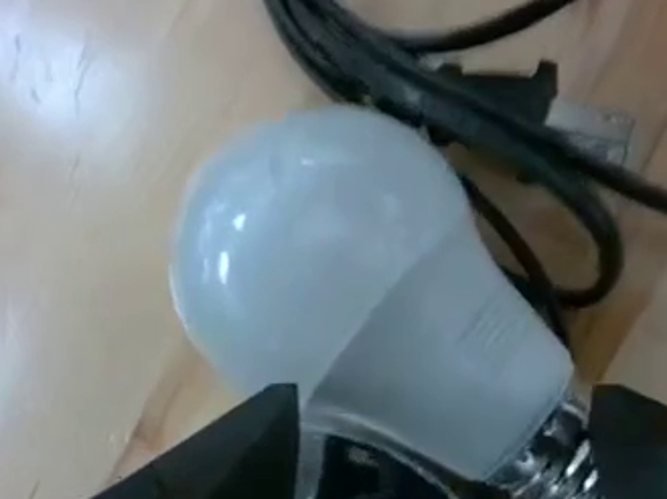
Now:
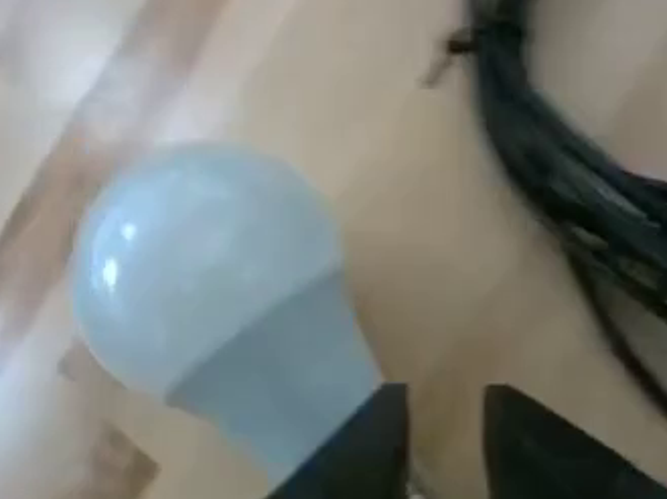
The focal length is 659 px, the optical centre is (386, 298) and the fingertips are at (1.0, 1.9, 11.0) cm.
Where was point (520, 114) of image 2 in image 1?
[299, 4]
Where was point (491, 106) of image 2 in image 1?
out of view
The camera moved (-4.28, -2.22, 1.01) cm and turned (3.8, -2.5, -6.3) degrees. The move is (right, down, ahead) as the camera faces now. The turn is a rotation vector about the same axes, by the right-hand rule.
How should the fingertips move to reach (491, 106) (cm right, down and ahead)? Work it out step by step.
Same point in image 1: out of view, so can't triangulate
Estimated depth ≈ 15.4 cm
Right of the camera = (x − centre x) × depth ÷ focal length = (491 − 386) × 15.4 ÷ 659 = 2.5 cm
Down from the camera = (y − centre y) × depth ÷ focal length = (106 − 298) × 15.4 ÷ 659 = -4.5 cm
From the fingertips = (right, down, depth) − fingertips = (2.5, -4.5, 15.4) − (1.0, 1.9, 11.0) = (1.5, -6.4, 4.4) cm
Between the fingers? no
